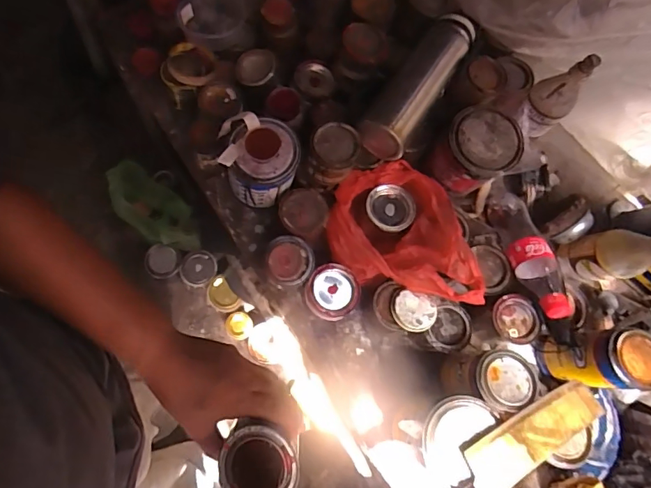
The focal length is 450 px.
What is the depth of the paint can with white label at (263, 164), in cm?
67.0
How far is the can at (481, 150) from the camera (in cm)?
68.7
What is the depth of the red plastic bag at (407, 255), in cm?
64.7
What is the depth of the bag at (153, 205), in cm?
128.7
